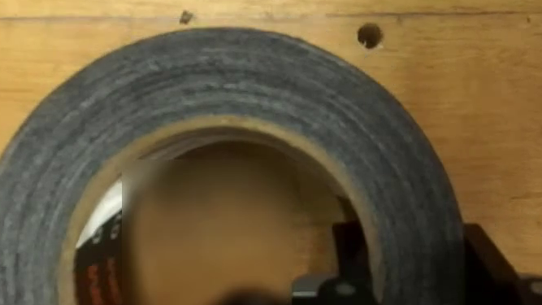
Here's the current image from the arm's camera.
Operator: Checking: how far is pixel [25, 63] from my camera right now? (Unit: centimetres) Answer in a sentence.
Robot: The distance from the camera to pixel [25, 63] is 22.6 centimetres.
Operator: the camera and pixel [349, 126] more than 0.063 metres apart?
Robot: yes
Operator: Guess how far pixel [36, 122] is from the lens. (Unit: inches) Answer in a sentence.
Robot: The estimated depth of pixel [36, 122] from the camera is 5.8 inches.
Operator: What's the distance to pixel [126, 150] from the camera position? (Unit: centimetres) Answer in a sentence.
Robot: Seen from the camera, pixel [126, 150] lies at a depth of 14.9 centimetres.
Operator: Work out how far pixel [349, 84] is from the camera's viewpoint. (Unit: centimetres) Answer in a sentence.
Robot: The range from the camera to pixel [349, 84] is 15.1 centimetres.
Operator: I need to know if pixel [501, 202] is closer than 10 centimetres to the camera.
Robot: no
